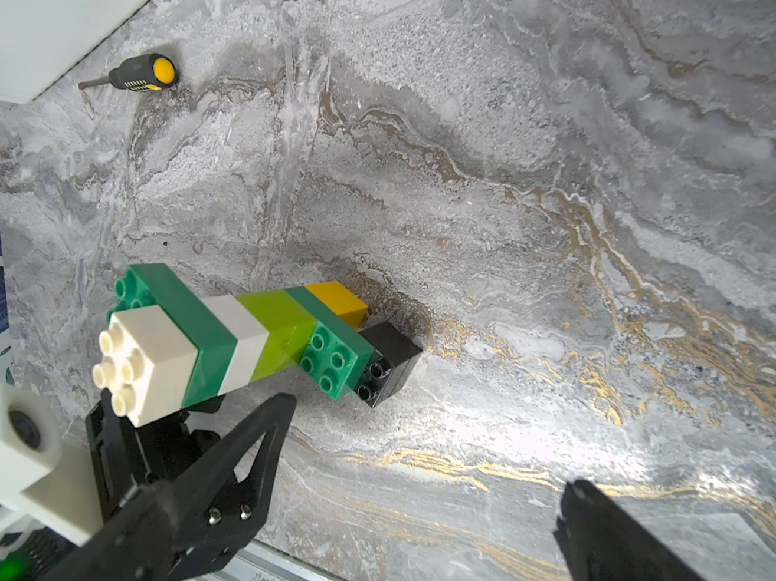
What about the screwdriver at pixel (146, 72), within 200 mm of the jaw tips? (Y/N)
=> N
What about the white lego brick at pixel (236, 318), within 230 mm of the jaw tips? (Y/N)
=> Y
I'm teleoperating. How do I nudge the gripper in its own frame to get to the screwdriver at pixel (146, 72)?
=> left by 202 mm, then up by 85 mm, then forward by 319 mm
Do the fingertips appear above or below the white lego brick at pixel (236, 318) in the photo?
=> below
